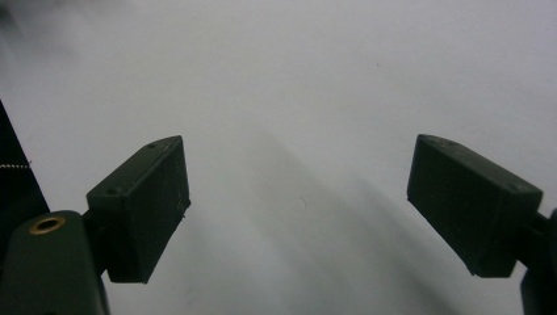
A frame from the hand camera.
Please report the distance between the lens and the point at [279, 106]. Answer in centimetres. 15.7
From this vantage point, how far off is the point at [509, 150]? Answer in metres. 0.122
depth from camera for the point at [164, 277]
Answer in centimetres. 12.6
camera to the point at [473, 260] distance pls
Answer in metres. 0.070
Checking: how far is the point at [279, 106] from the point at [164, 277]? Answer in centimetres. 10.1
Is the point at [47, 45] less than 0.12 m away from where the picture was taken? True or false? False.
